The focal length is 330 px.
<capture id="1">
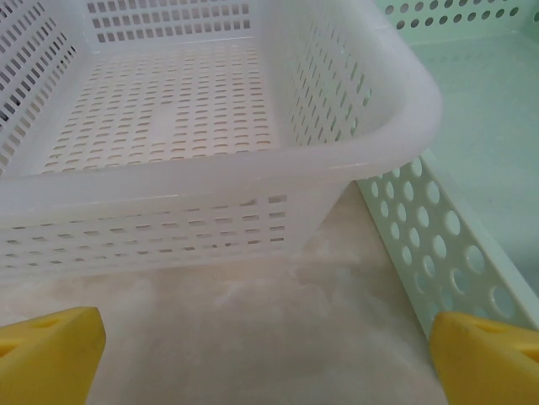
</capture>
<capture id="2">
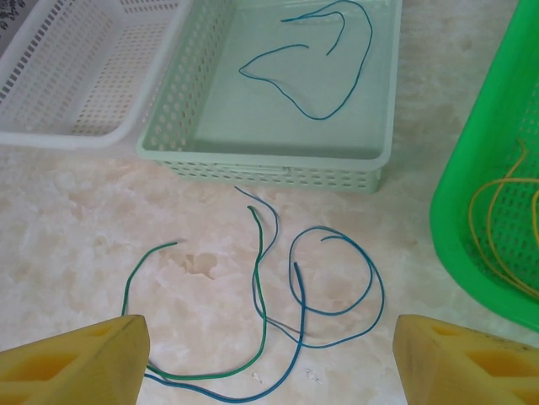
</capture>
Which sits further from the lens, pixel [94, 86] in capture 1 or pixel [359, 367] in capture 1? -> Pixel [94, 86] in capture 1
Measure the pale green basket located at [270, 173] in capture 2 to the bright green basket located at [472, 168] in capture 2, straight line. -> 17.4 cm
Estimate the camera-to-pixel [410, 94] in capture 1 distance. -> 10.5 cm
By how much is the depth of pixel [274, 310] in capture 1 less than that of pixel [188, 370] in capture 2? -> 16.0 cm
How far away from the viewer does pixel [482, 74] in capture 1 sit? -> 29.7 cm
